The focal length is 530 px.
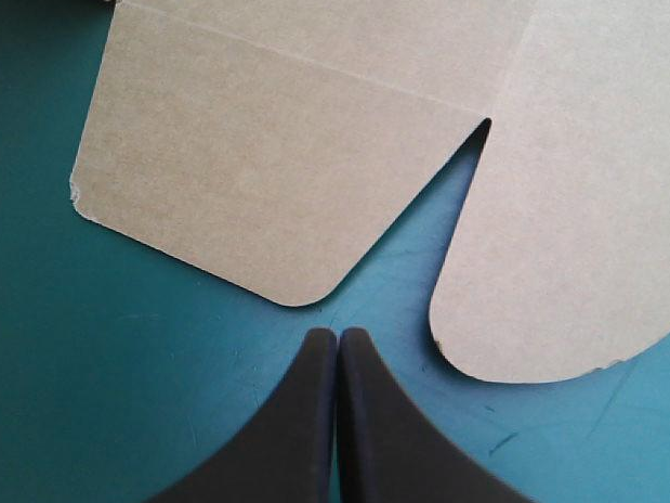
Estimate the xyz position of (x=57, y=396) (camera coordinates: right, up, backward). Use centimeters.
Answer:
(-10.0, -5.2, -19.7)

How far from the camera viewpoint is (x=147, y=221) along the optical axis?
209 mm

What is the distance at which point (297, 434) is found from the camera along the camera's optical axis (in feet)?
0.257

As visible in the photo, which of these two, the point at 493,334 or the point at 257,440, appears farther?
the point at 493,334

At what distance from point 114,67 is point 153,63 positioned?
17mm

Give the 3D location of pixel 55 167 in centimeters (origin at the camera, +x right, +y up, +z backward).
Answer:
(-11.5, 3.5, -21.9)

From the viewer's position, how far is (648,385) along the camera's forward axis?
18.4cm

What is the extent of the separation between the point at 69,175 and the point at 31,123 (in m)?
0.031

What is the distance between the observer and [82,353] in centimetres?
20.0

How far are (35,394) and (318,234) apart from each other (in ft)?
0.387

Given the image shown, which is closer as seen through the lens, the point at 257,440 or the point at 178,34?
the point at 257,440

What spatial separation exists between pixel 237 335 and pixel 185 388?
26mm

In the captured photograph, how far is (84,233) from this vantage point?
0.212m

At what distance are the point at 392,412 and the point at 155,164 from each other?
0.533 feet

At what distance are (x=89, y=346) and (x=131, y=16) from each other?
0.138 meters

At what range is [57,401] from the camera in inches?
7.74

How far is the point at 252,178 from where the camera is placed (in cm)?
20.7

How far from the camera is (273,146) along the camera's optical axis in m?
0.208

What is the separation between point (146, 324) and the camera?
20.2 cm

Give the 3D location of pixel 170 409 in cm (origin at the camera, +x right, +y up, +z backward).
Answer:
(-5.9, -5.6, -19.4)
